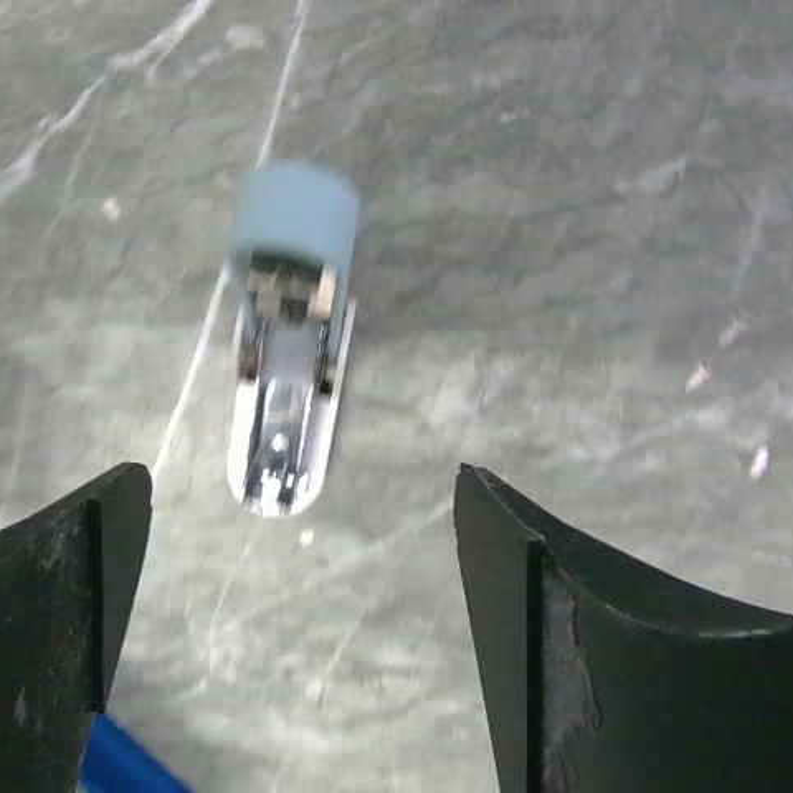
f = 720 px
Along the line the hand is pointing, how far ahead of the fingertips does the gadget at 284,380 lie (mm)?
36 mm or so.
